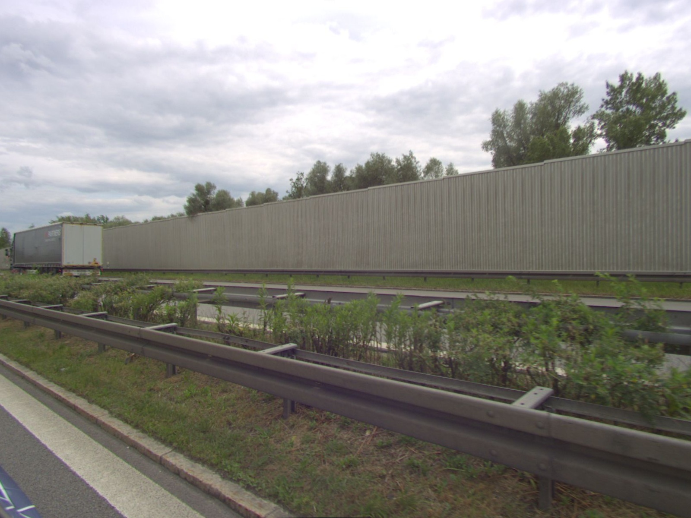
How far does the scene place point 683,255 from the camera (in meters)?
13.4

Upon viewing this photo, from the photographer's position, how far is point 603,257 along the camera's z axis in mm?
14751

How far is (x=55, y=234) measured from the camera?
29459mm

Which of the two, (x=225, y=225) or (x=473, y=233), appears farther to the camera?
(x=225, y=225)

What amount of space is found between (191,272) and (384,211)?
1473cm

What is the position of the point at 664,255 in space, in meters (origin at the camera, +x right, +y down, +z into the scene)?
(9.92, -0.11, 13.72)

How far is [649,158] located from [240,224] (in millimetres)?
21430

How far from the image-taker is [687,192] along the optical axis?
1331 centimetres

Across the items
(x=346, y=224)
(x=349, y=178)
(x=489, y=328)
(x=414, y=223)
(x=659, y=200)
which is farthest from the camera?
(x=349, y=178)

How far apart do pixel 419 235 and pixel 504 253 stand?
3774 mm

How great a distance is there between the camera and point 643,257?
14042mm

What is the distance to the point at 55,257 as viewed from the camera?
29204 millimetres

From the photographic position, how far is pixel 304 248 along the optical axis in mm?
23919

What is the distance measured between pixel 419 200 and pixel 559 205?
18.6 ft

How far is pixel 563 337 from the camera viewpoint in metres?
2.93

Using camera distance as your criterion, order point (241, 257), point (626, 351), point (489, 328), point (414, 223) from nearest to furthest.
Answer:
point (626, 351) → point (489, 328) → point (414, 223) → point (241, 257)

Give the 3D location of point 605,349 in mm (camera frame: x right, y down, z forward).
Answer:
(1543, 519, 2609)

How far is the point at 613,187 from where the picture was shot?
14.5m

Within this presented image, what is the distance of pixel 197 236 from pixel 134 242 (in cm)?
1077

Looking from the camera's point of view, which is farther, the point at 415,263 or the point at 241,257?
the point at 241,257

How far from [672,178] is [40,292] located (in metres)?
17.5

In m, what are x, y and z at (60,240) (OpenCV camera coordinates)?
(-19.32, -1.24, 28.64)

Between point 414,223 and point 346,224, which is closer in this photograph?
point 414,223
